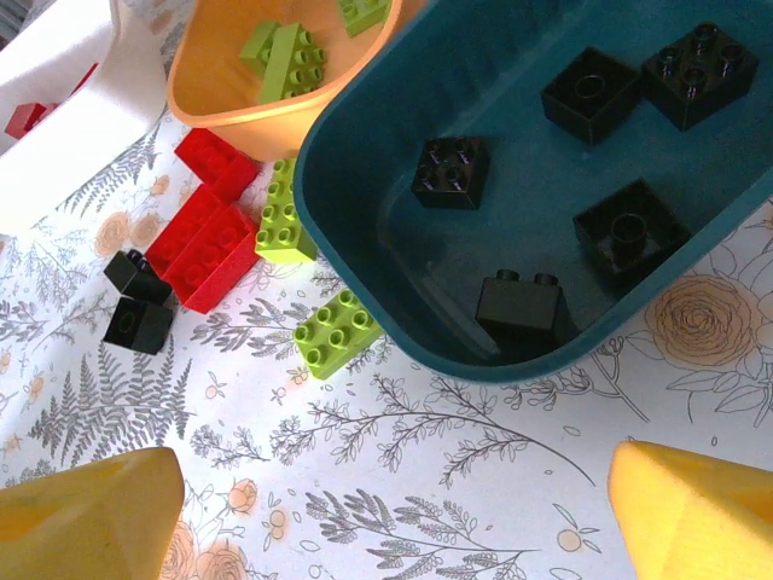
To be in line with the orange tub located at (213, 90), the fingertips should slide 11.9 cm to the left.
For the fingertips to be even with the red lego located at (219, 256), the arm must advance 20.3 cm.
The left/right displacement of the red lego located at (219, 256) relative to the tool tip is 10.5 cm to the left.
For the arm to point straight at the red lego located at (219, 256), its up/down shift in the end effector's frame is 3.3 cm down.
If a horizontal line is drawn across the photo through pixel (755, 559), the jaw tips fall above it.
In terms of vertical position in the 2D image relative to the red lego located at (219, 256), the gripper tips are further down.
